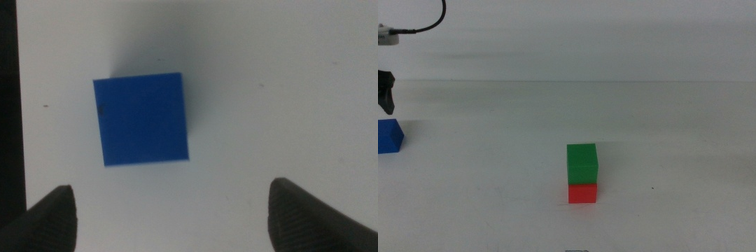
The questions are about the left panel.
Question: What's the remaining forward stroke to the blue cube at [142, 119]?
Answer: 7 centimeters

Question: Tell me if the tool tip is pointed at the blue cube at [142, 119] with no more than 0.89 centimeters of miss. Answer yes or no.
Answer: no

